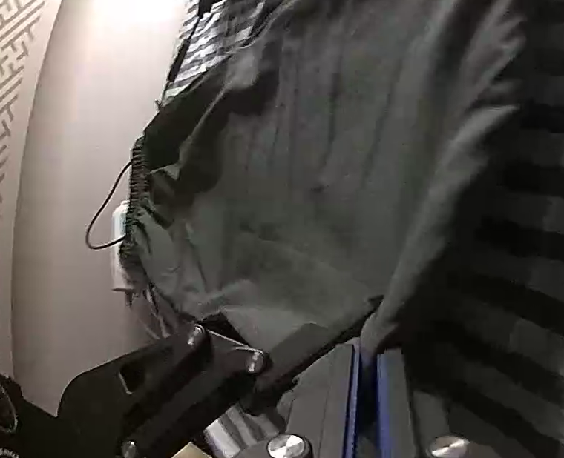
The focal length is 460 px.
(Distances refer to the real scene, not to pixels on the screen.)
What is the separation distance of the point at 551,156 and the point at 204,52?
1.523ft

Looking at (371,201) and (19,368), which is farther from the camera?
(19,368)

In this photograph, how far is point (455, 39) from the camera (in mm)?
143

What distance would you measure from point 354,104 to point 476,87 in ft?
0.281

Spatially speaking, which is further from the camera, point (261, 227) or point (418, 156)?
point (261, 227)

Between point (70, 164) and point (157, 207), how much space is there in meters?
0.330

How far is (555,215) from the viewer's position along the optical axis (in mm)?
129

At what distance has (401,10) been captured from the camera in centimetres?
18.2

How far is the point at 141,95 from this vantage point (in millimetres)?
700

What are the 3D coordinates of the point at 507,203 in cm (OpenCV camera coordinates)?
(7.9, -0.9, 14.7)

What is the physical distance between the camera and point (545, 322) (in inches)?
5.00

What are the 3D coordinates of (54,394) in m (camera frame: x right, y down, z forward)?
(-0.437, 0.299, 0.740)

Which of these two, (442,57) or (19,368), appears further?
(19,368)

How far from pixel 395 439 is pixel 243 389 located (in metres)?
0.066

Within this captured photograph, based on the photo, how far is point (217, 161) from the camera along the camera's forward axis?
345 millimetres

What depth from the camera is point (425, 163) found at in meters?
0.161

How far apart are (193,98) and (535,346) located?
326mm

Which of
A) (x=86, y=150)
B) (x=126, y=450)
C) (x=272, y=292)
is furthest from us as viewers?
(x=86, y=150)

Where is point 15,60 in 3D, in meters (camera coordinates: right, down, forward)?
(-0.407, -0.244, 0.563)

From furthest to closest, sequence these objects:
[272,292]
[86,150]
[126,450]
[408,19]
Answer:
1. [86,150]
2. [272,292]
3. [408,19]
4. [126,450]

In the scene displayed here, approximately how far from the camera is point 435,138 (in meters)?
0.156

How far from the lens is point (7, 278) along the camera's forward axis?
64.5 centimetres

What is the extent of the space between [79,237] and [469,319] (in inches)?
27.54
